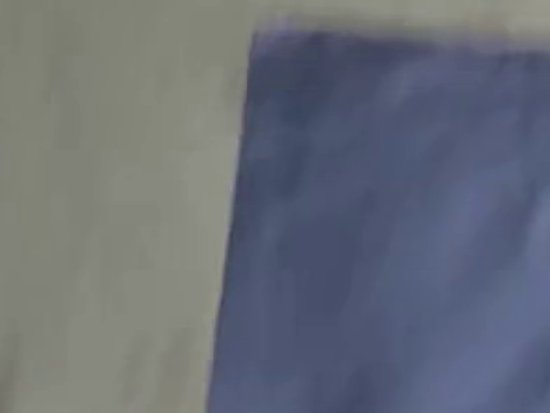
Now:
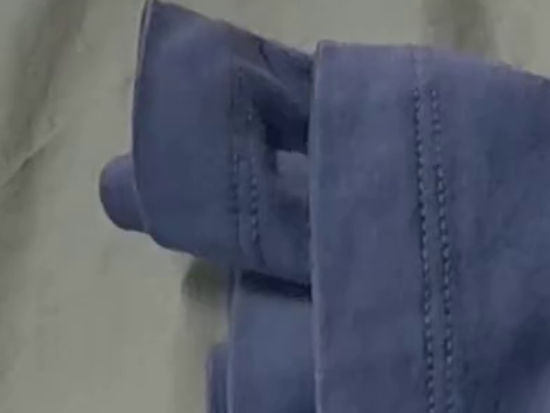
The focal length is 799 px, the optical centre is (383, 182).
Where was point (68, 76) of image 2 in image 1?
out of view
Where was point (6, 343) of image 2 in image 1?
out of view
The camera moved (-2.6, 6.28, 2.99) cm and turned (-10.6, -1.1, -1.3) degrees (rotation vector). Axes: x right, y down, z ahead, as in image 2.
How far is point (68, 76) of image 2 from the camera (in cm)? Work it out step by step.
In image 1: out of view, so can't triangulate
Estimated depth ≈ 16.2 cm
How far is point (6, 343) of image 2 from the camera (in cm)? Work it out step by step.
In image 1: out of view, so can't triangulate
Estimated depth ≈ 13.1 cm
